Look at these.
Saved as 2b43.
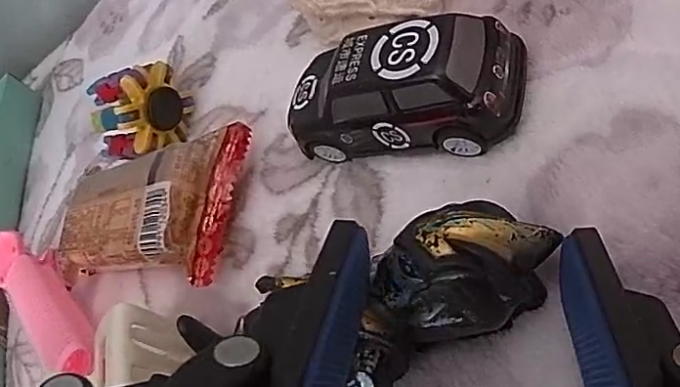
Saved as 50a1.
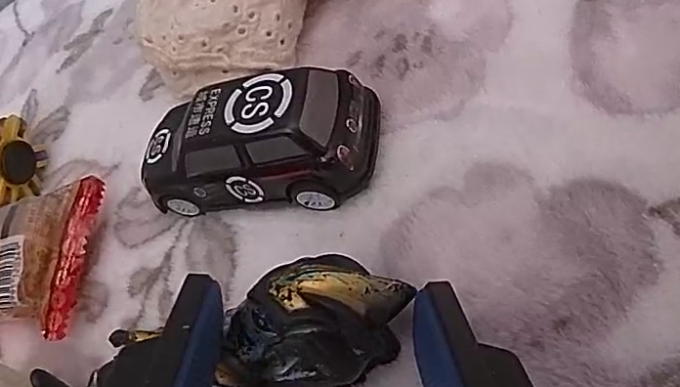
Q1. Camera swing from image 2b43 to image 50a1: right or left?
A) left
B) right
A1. B

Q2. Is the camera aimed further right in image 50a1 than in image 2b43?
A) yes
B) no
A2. A

